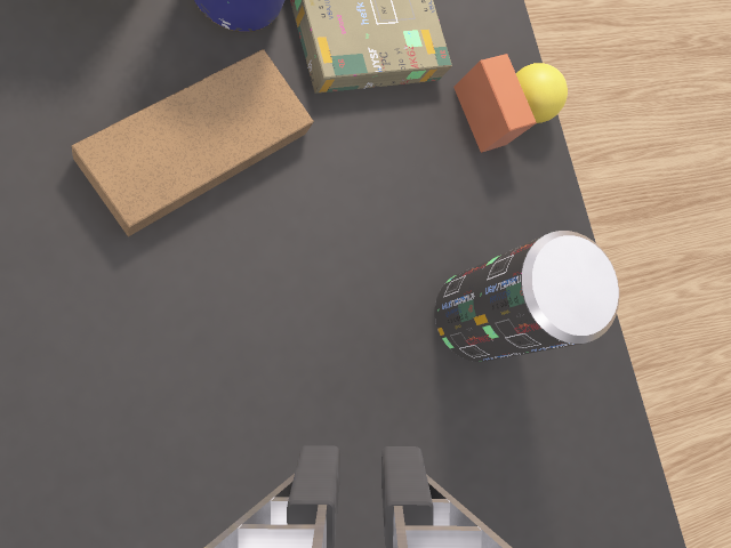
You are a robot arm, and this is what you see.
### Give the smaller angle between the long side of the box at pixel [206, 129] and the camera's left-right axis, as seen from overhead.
around 37 degrees

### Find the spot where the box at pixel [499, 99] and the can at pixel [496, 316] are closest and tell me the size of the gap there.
around 96 mm

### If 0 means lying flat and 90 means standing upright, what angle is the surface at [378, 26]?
around 0 degrees

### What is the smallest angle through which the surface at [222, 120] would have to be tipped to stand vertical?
around 90 degrees

